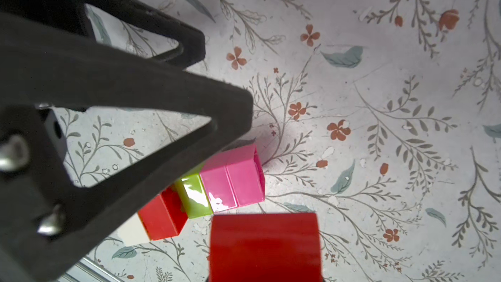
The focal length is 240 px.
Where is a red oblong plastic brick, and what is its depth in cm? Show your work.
Location: (264, 248)
Opposite edges: (208, 281), (322, 278)
Size in pixels = sqrt((322 - 208)^2 + (281 - 278)^2) = 114 px
True size ≈ 3.3 cm
Depth = focal length * true size / size in pixels = 240 * 3.3 / 114 = 6.9 cm
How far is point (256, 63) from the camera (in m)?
0.178
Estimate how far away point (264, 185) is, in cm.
19.1
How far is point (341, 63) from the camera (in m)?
0.171
